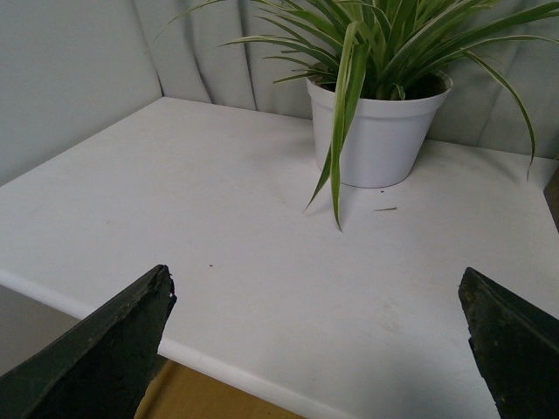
Is the distance from the camera to the table located at (175,219) smaller than the distance from the camera to point (464,280)?
No.
So how far is the table located at (175,219) from point (493,120)? (Unit: mm)
485 millimeters.
I want to know how far point (525,47) is from the camera. (Unit: mm)
443 millimeters.
Of the two, point (147,200) and point (245,253), which one is farther back?
Point (147,200).
